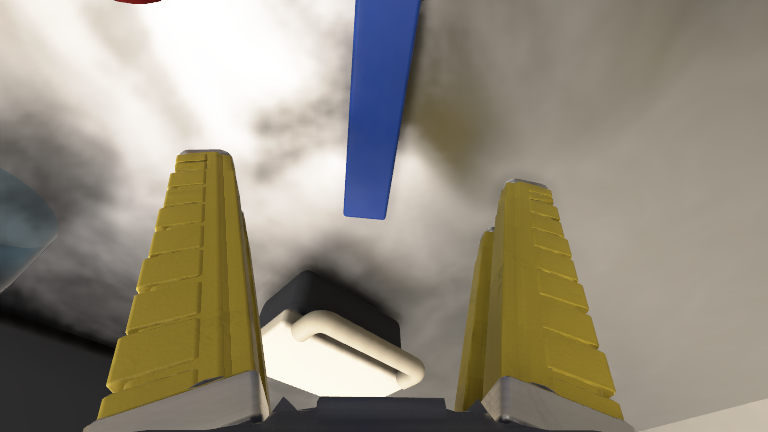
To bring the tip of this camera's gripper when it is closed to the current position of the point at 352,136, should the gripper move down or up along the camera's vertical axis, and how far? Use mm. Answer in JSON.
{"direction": "up", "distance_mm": 32}

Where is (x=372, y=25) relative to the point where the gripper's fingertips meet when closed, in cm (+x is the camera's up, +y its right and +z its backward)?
(6.8, 0.2, 3.2)

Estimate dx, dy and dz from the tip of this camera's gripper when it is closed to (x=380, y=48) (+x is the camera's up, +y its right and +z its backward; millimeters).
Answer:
(62, 5, 27)

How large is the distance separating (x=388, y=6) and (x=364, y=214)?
3.87 inches

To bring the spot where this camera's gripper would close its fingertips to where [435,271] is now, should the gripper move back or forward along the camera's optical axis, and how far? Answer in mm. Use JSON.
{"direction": "forward", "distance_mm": 68}

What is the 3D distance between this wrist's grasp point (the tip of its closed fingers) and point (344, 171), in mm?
31

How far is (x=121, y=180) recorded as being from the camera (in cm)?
16.6

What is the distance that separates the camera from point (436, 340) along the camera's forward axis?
26.9 cm

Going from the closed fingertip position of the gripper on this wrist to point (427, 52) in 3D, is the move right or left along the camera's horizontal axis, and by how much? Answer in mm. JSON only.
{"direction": "right", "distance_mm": 26}

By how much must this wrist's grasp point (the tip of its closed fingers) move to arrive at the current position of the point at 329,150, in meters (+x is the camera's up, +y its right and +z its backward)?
(0.029, -0.023, -0.011)

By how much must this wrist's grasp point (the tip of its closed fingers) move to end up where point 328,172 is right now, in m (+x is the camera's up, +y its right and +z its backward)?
(0.018, -0.025, -0.019)

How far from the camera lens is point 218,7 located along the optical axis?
4.73 inches

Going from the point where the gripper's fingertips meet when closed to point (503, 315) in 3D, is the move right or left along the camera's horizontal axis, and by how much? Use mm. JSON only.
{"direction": "right", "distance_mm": 37}

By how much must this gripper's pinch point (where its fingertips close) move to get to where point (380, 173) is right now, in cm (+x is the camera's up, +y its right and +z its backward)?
(1.6, 0.5, -0.6)

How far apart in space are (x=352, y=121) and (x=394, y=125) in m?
0.020

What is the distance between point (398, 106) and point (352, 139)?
27 mm

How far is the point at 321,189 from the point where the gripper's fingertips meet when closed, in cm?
4.1

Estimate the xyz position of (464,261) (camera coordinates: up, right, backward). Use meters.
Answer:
(-0.033, 0.058, -0.209)

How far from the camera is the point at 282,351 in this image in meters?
0.180

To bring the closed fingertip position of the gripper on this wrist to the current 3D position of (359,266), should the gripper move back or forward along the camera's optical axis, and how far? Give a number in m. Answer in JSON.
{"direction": "forward", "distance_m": 0.064}
